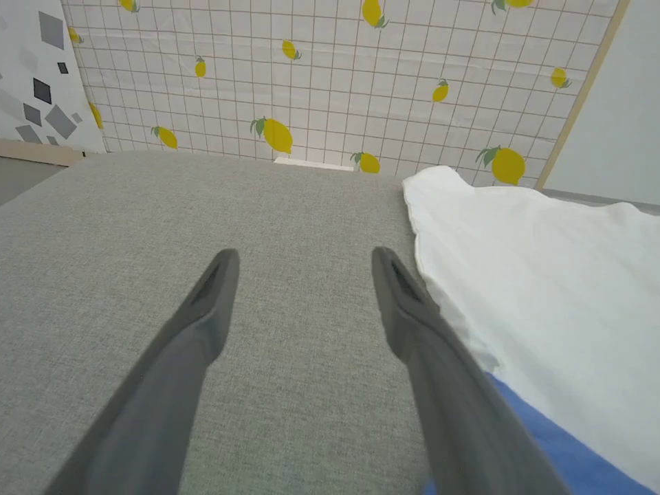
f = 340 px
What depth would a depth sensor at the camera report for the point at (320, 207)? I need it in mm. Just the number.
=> 335
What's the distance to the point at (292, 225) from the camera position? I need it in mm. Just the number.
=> 307
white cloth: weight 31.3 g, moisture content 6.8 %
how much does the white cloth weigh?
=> 31.3 g
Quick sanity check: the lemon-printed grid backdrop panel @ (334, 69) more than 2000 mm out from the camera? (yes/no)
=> no
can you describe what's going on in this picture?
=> two dark gripper fingers reach over a mostly empty grey surface, with nothing held between them. white and blue fabric lies on the right side. behind it all is a white backdrop with a grid and yellow lemons printed on it.
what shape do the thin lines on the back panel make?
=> they cross to make a grid of little squares.
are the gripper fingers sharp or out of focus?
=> they're blurry and out of focus.
